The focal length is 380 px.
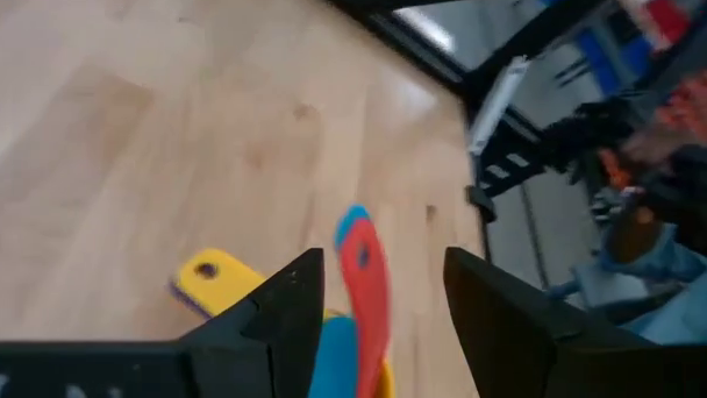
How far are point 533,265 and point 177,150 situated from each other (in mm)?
2448

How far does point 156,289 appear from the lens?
0.733 feet

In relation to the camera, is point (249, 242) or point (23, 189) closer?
point (23, 189)

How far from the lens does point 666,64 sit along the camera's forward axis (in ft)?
2.08

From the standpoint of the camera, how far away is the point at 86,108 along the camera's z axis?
0.25 metres

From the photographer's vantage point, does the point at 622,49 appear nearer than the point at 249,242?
No

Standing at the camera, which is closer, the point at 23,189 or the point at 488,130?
the point at 23,189

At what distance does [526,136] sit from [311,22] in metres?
0.43

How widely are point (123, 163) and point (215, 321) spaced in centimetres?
22.6

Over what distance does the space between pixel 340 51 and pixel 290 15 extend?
72 millimetres

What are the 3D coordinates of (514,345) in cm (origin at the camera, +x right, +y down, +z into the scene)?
(2.9, 2.7, 6.8)

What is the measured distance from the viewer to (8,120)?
8.55 inches

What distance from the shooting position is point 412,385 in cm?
30.2

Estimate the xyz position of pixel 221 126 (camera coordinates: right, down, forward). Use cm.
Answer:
(-10.8, -6.0, 30.8)

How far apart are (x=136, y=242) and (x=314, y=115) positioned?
0.696ft

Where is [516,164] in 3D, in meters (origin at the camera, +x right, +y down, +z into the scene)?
(0.311, -0.065, 0.719)

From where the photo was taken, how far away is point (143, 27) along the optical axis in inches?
12.04

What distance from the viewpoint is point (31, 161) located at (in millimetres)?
215

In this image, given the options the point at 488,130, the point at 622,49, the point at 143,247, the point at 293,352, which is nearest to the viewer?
the point at 293,352

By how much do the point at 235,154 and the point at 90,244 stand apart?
0.12m

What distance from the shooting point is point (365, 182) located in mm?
382

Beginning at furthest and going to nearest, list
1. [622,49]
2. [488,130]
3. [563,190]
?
[622,49] → [563,190] → [488,130]

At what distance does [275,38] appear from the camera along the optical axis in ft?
1.32
